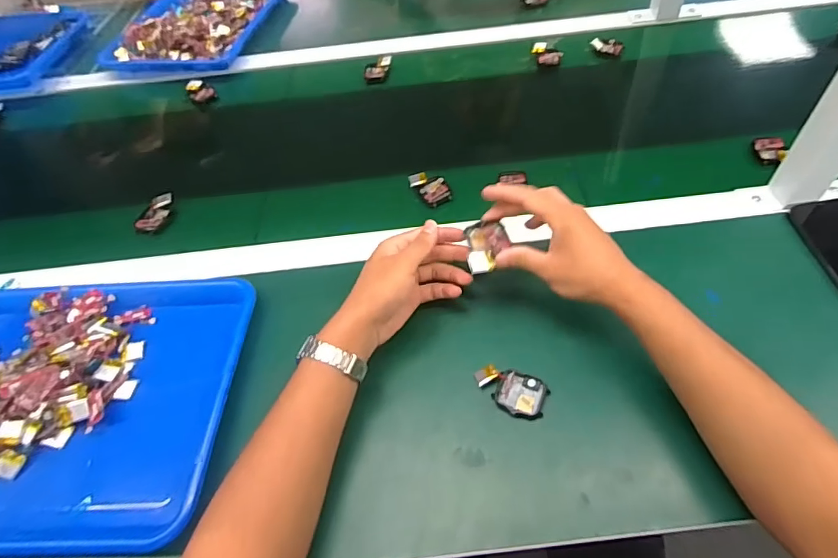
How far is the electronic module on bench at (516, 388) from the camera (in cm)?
44.3
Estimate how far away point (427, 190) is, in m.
0.591
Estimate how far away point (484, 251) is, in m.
0.432
